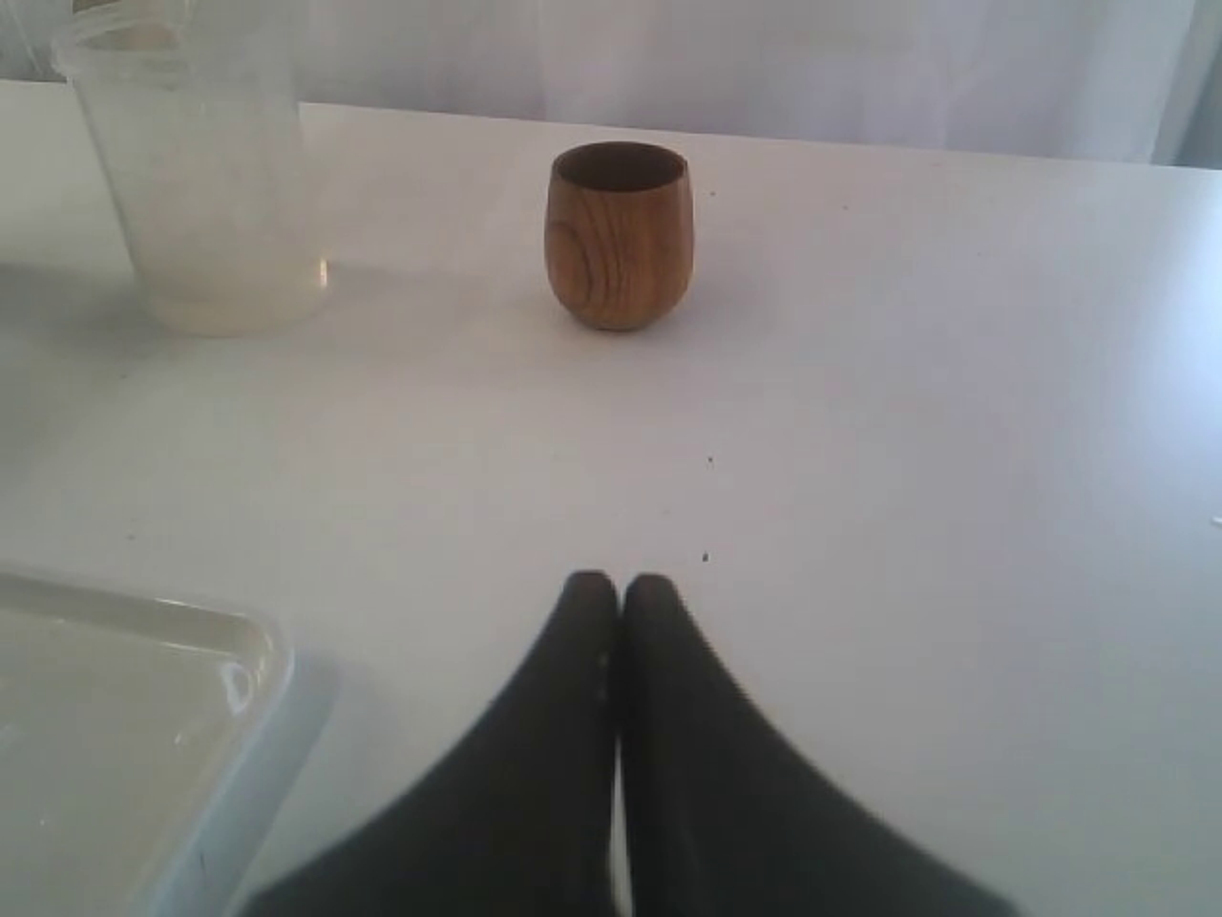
If the robot pushed the frosted plastic cup located at (188, 100) sideways toward the wooden cup located at (621, 234), would it push to the left or right, as seen by the camera?
right

If a robot mixed up left and right and fetched what it thought was the right one of the wooden cup located at (621, 234) and the frosted plastic cup located at (188, 100) in this image, which would it bring, the wooden cup located at (621, 234) or the frosted plastic cup located at (188, 100)?
the frosted plastic cup

